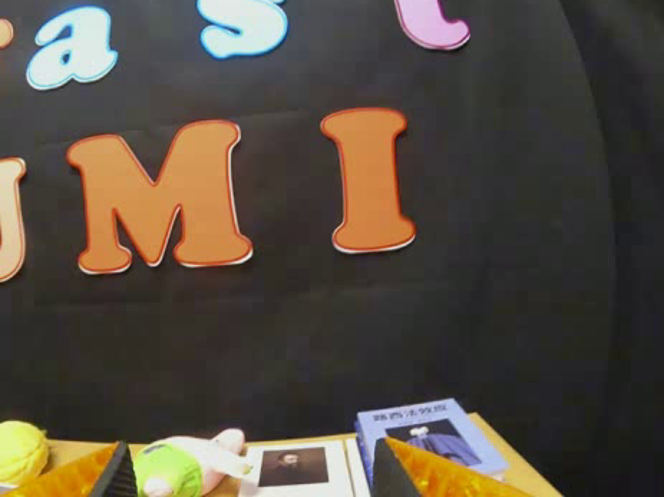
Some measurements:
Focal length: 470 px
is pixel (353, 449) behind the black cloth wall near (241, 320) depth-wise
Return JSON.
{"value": false}
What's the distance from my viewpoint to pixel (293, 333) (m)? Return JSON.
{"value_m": 0.86}
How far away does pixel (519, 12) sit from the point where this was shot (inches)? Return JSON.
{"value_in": 34}
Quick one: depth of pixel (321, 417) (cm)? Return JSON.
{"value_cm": 86}
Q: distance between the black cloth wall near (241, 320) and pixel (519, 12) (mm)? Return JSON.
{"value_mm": 955}
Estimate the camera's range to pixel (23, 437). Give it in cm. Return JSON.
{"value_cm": 59}
